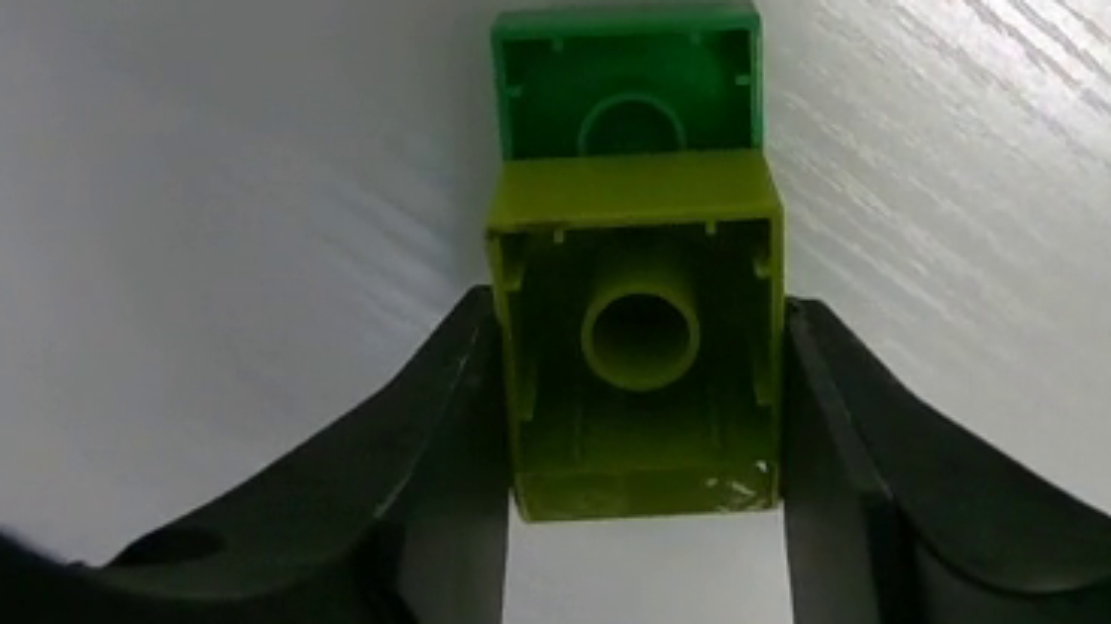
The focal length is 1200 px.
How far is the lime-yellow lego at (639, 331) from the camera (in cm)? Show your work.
Physical span ≈ 6.0 cm
Endpoints: (623, 7), (648, 512)
Apparent span = √((648 − 623)² + (512 − 7)²) = 506 px
Depth = focal length × physical span ÷ apparent span = 1200 × 6.0 ÷ 506 = 14.2 cm
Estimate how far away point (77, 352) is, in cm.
16.3
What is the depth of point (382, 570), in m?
0.073
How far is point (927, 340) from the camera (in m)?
0.166
